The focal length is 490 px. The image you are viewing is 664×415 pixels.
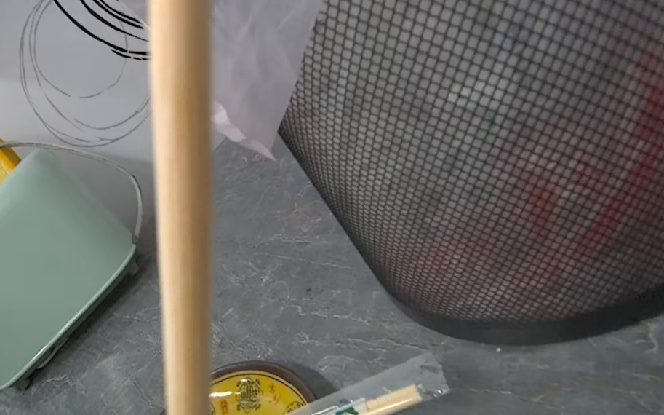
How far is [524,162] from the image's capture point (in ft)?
0.68

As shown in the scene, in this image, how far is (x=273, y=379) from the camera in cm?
30.6

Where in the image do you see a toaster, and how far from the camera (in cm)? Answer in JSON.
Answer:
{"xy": [19, 264], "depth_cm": 43.5}

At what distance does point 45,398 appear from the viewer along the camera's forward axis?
435mm

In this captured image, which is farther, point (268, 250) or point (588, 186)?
point (268, 250)

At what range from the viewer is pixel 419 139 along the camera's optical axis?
0.20 metres

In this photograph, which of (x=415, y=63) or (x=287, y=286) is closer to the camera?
(x=415, y=63)

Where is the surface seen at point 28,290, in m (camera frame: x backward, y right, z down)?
(-0.443, -0.312, 0.075)

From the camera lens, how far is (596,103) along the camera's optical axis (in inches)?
7.77

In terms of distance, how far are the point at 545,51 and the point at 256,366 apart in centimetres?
22.4

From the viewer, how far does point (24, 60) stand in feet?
1.89

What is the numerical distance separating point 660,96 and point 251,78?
0.441 ft

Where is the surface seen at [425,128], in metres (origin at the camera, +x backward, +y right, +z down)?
(-0.201, 0.031, -0.025)

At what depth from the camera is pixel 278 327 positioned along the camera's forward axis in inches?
14.19

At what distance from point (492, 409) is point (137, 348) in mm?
310

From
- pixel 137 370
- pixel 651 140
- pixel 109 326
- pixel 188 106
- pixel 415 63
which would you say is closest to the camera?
pixel 188 106

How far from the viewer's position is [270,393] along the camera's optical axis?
305 millimetres

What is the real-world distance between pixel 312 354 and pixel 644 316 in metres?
0.17
